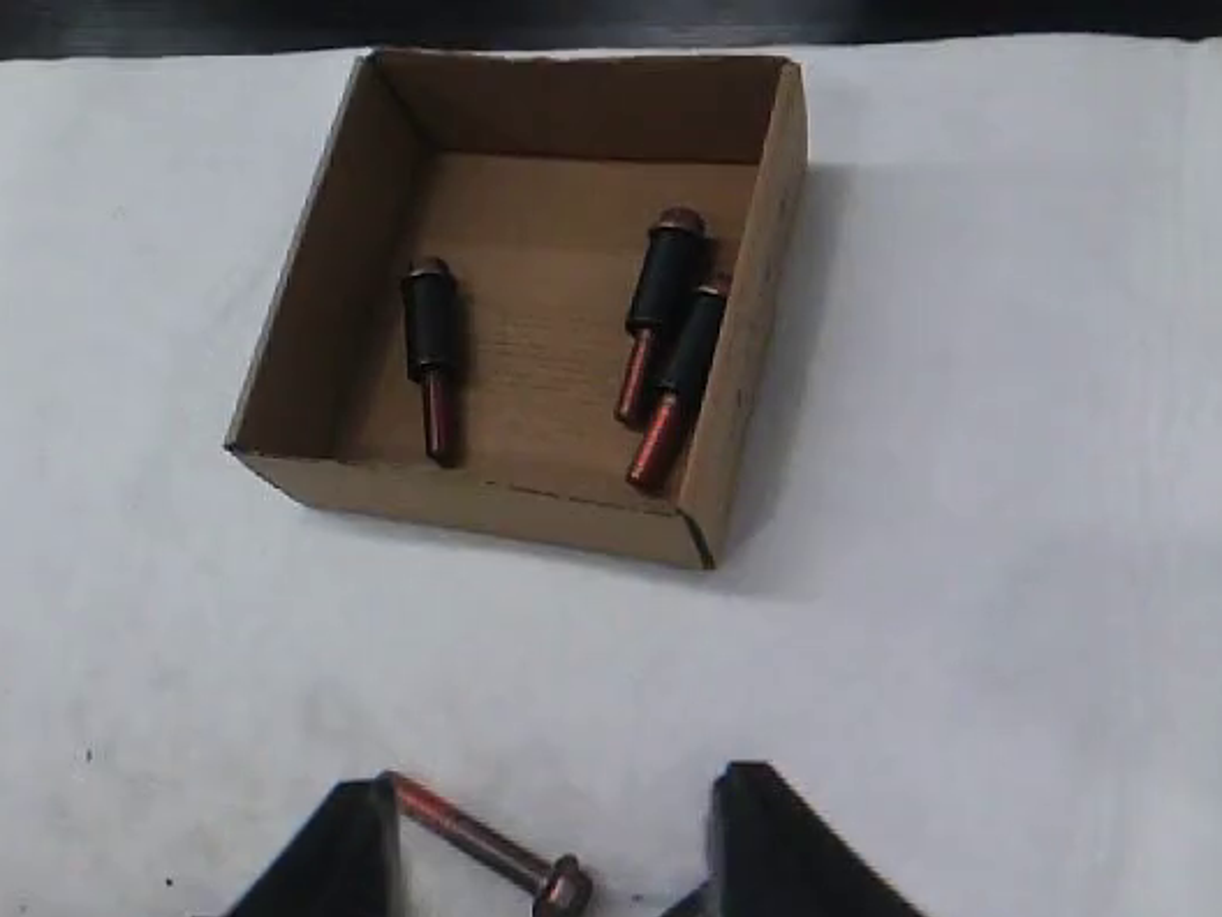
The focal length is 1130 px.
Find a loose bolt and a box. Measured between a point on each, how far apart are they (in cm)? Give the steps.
Loose bolt: pixel (487, 846), depth ~ 33.2 cm
Box: pixel (533, 244), depth ~ 40.3 cm
Offset in the image plane ~ 19.3 cm
Depth offset = 40.3 - 33.2 = 7.1 cm
Distance = sqrt(offset in the image plane**2 + depth offset**2) = sqrt(19.3**2 + 7.1**2) = 20.6 cm
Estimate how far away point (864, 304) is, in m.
0.354
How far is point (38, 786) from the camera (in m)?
0.379
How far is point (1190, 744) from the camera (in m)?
0.290
